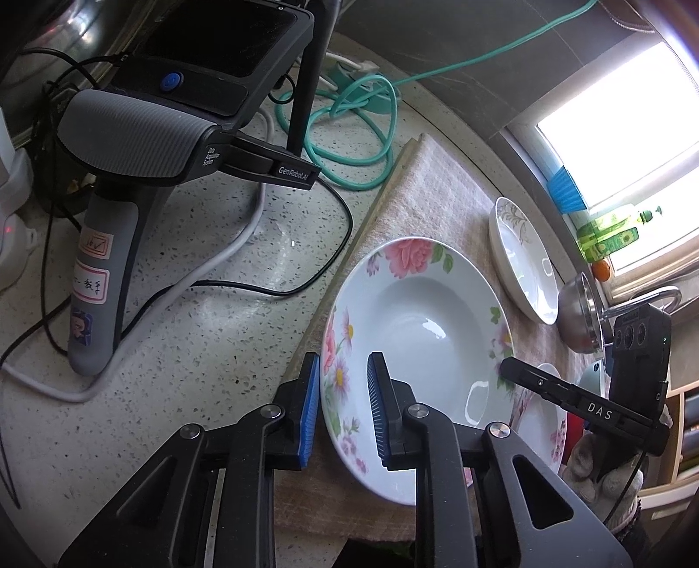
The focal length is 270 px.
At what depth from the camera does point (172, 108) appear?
0.234ft

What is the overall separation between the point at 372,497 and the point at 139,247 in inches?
8.24

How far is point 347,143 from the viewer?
27.3 centimetres

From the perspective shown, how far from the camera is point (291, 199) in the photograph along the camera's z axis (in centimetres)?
21.4

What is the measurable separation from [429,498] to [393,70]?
1.759 ft

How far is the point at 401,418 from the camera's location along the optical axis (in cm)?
7.6

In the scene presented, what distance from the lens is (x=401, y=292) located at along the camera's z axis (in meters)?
0.178

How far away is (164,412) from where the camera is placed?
0.403 ft

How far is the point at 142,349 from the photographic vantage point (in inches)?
5.05

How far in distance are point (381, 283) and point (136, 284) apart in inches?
6.30

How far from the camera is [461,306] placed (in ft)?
0.664

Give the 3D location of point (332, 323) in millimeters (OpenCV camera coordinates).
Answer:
(-6, 15, 124)

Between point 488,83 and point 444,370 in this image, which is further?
point 488,83

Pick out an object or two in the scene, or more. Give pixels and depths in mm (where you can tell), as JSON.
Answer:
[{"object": "stand", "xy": [309, 80], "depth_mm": 165}, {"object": "steel bowl", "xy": [581, 315]}]

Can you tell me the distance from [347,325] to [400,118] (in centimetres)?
38.1

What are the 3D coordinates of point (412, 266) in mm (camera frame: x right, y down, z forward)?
(46, -16, 178)

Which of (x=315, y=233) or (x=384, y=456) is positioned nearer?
(x=384, y=456)

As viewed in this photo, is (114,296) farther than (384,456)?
Yes
